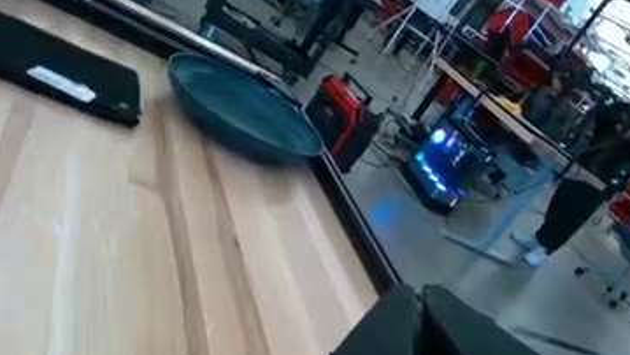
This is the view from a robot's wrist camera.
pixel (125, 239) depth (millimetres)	382
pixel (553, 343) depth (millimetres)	2625
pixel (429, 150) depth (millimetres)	3509
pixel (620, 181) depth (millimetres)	3019
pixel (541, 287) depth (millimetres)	3242
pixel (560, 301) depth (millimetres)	3216
